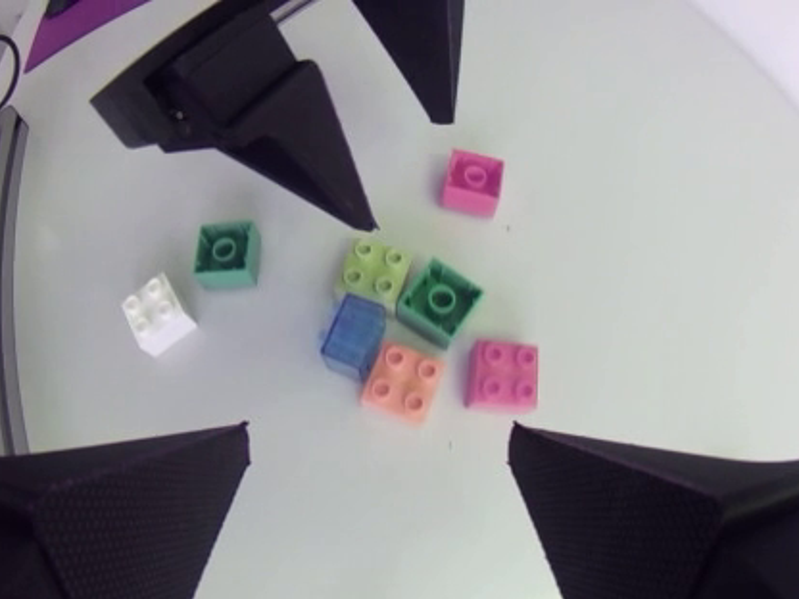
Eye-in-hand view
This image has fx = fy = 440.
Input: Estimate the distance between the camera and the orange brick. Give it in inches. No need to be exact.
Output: Its depth is about 8 in.
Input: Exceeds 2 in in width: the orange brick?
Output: no
